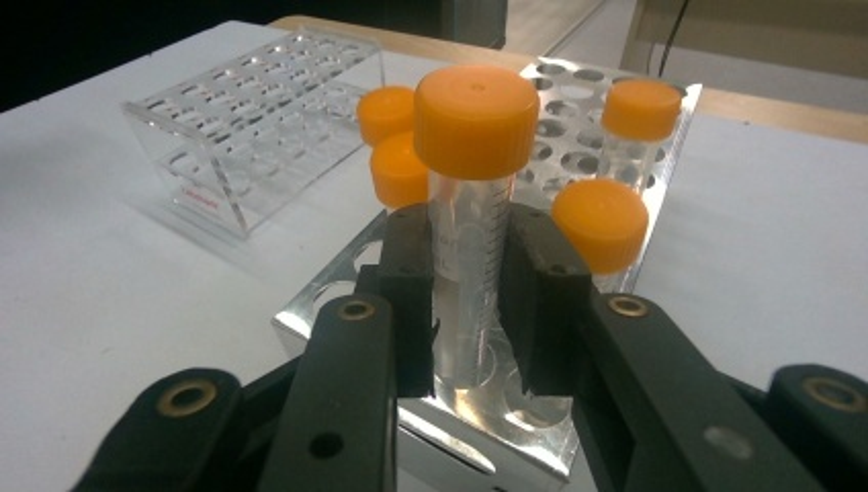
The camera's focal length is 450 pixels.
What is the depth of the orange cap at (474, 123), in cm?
6.8
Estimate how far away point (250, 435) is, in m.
0.064
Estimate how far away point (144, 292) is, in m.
0.255
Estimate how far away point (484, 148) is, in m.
0.066
